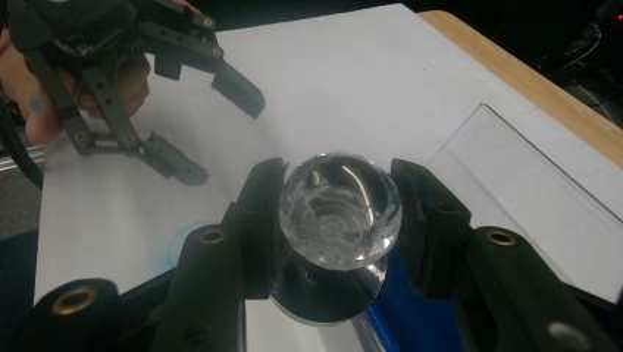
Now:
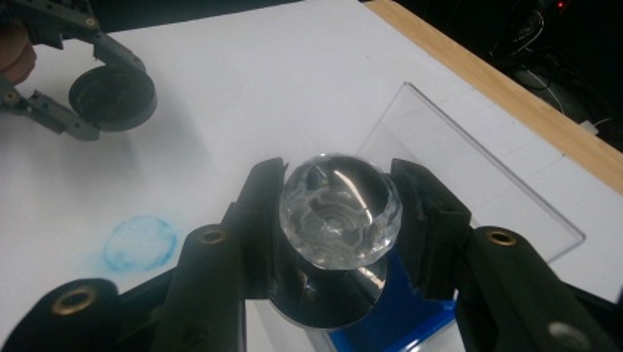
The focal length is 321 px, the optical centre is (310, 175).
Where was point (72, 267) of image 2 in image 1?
[138, 268]
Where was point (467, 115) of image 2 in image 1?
[532, 135]
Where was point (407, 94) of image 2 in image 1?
[483, 115]
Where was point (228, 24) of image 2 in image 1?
[284, 32]
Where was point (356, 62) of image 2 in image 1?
[412, 75]
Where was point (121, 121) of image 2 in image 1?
moved
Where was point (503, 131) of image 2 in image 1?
[571, 155]
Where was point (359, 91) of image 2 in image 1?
[416, 105]
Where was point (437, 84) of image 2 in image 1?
[497, 101]
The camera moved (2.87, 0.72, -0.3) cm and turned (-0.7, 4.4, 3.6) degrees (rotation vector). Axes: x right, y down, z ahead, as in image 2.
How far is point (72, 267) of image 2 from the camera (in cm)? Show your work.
Same point in image 1: (138, 268)
Lens distortion: small
With the camera's turn undone = (138, 268) rotated by (0.7, -4.4, -3.6) degrees = (112, 280)
Disparity in x = 112 - 72 = 40 px
Pixels from centre = 112 - 310 = -198 px
Depth = (focal length * move right - pixels from centre * move ahead) / disparity = (321 * 2.87 - (-198) * (-0.3)) / 40 = (921.27 - 59.4) / 40 = 861.87 / 40 = 21.5 cm
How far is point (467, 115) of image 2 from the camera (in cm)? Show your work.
Same point in image 1: (532, 135)
Lens distortion: small
With the camera's turn undone = (532, 135) rotated by (0.7, -4.4, -3.6) degrees = (495, 121)
Disparity in x = 495 - 467 = 28 px
Pixels from centre = 495 - 310 = 185 px
Depth = (focal length * move right - pixels from centre * move ahead) / disparity = (321 * 2.87 - 185 * (-0.3)) / 28 = (921.27 - (-55.5)) / 28 = 976.77 / 28 = 34.9 cm
